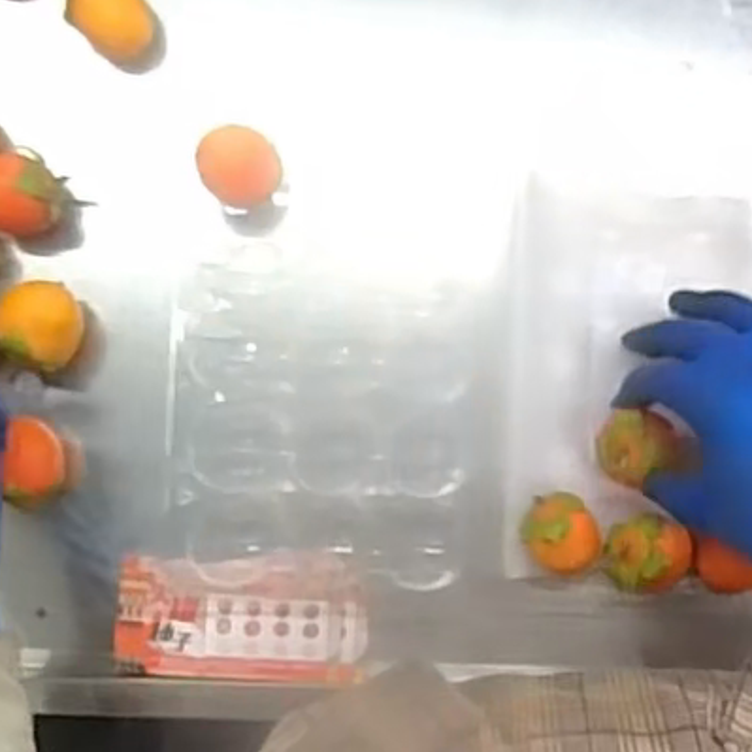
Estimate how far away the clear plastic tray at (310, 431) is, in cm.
53.6
